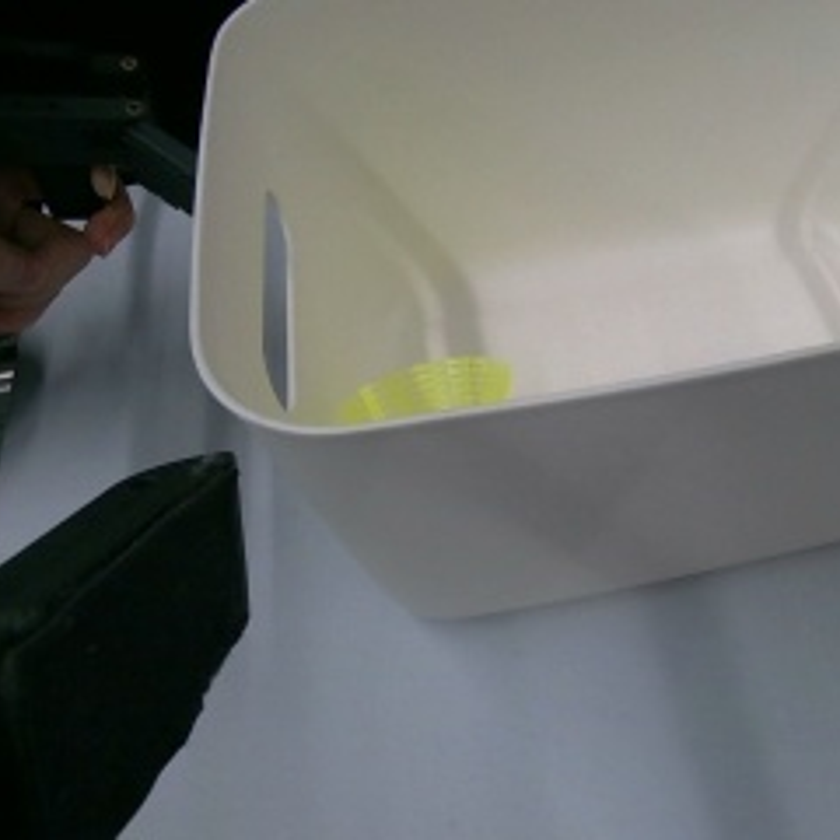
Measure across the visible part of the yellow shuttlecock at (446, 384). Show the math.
Physical size ≈ 5.7 cm
Edge pixels: (349, 400), (508, 374)
Size in the image = √((508 − 349)² + (400 − 374)²) = 161 px
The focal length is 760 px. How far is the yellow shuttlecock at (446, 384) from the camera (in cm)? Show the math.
Depth = focal length × physical size ÷ size in the image = 760 × 5.7 ÷ 161 = 26.9 cm
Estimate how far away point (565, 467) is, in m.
0.18
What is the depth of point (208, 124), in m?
0.21
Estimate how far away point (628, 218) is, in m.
0.35
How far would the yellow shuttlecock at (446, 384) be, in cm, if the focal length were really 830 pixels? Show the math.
Depth = focal length × physical size ÷ size in the image = 830 × 5.7 ÷ 161 = 29.4 cm
